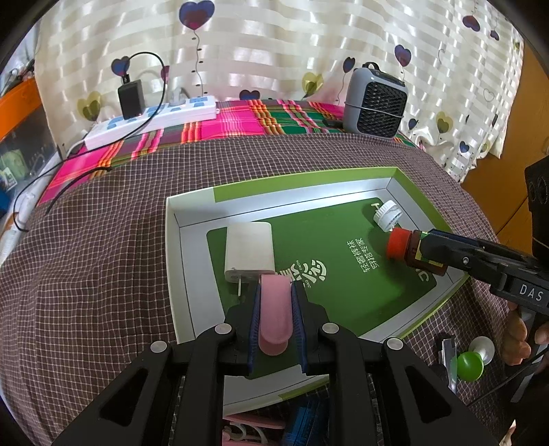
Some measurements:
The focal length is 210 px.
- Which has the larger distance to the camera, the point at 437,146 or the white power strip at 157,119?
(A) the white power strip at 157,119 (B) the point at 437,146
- (B)
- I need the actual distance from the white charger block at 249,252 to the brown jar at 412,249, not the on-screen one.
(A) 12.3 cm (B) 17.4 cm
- (A)
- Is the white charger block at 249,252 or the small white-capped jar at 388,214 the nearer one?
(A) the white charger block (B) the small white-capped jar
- (A)
